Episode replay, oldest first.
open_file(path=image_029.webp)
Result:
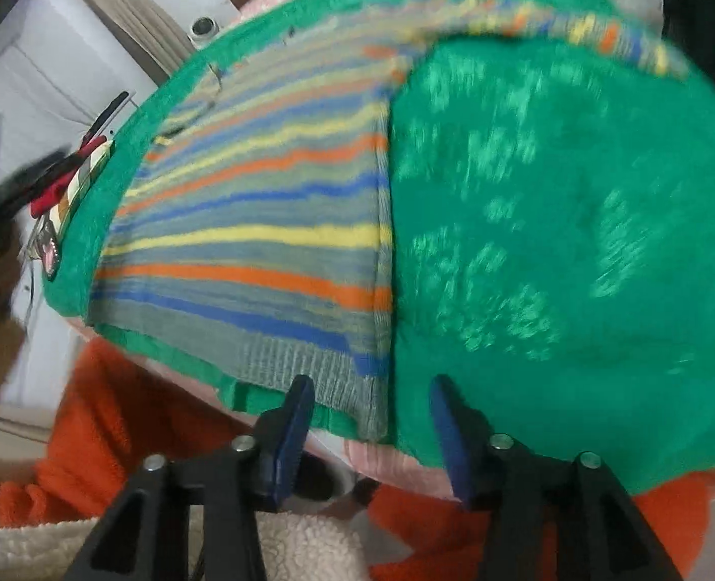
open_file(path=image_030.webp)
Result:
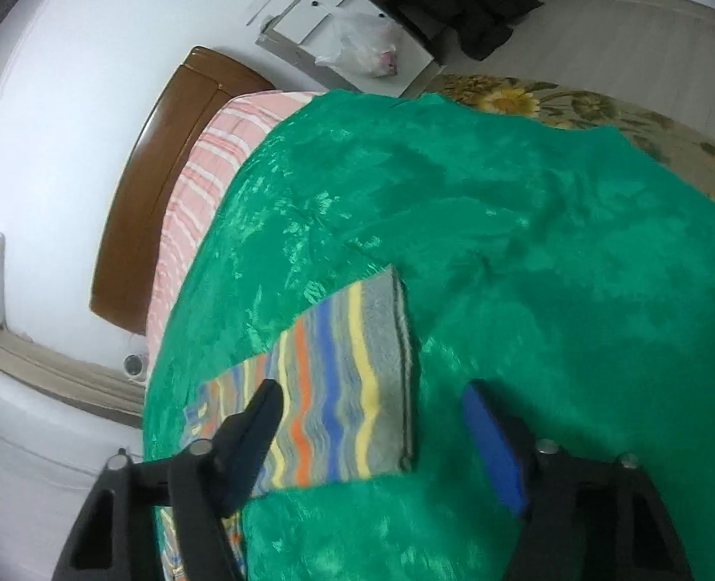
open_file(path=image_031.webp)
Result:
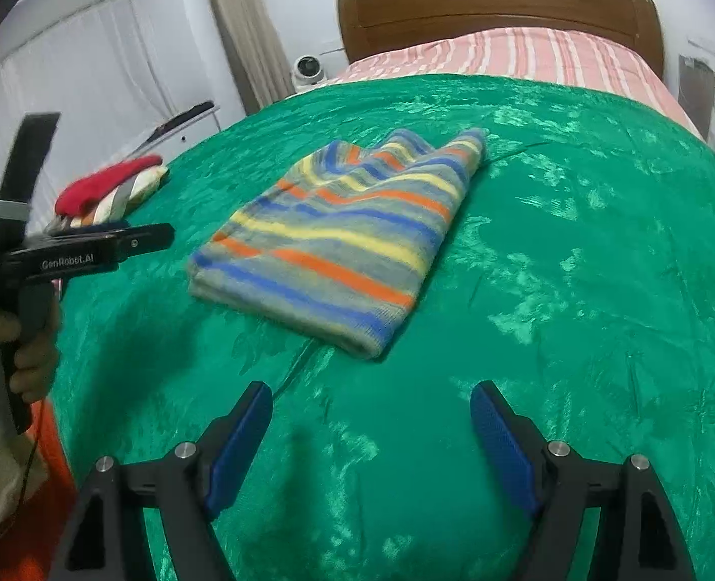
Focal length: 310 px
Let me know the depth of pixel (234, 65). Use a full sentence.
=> From the viewpoint of this photo, pixel (234, 65) is 1.730 m away.
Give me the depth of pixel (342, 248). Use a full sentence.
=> From the viewpoint of this photo, pixel (342, 248) is 0.195 m away.
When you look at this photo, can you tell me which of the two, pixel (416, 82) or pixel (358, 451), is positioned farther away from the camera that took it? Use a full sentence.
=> In terms of distance to the camera, between pixel (416, 82) and pixel (358, 451) the larger belongs to pixel (416, 82).
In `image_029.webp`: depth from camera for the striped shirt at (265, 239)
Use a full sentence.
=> In camera coordinates, the striped shirt at (265, 239) has a depth of 0.166 m.
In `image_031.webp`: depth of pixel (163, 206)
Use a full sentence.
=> From the lens, pixel (163, 206) is about 0.461 m away.
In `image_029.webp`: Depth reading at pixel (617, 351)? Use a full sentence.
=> Pixel (617, 351) is at a depth of 0.083 m.
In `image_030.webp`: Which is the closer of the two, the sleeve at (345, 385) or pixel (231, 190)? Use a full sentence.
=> The nearer to the camera, of the sleeve at (345, 385) and pixel (231, 190), is the sleeve at (345, 385).
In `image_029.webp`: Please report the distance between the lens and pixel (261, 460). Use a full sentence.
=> In camera coordinates, pixel (261, 460) has a depth of 0.069 m.
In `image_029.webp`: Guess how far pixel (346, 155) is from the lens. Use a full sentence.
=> Seen from the camera, pixel (346, 155) lies at a depth of 0.161 m.
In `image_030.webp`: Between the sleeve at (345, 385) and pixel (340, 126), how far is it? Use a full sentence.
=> A straight line from pixel (340, 126) to the sleeve at (345, 385) would be 0.354 m long.
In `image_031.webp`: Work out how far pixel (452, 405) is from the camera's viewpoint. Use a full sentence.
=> The distance from the camera to pixel (452, 405) is 0.129 m.
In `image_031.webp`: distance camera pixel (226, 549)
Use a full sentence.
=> The depth of pixel (226, 549) is 0.097 m.
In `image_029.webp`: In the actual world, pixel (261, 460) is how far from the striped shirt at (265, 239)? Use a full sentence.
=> distance from pixel (261, 460) to the striped shirt at (265, 239) is roughly 0.122 m
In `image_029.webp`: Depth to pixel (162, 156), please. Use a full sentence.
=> Pixel (162, 156) has a depth from the camera of 0.305 m.
